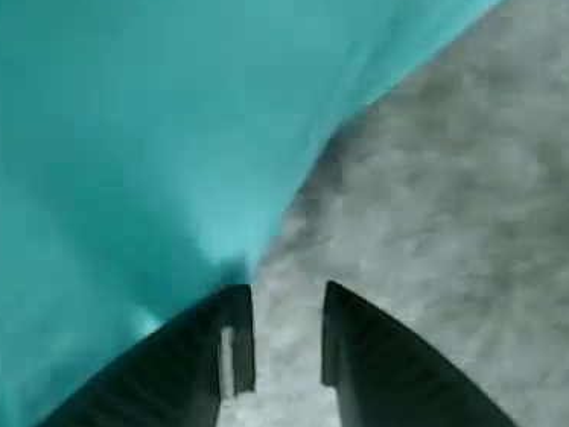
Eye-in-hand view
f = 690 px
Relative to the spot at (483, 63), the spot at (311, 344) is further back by 1 in.
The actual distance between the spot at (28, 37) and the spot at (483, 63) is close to 3 in.
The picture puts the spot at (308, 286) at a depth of 6 in.
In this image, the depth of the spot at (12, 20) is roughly 4 in.
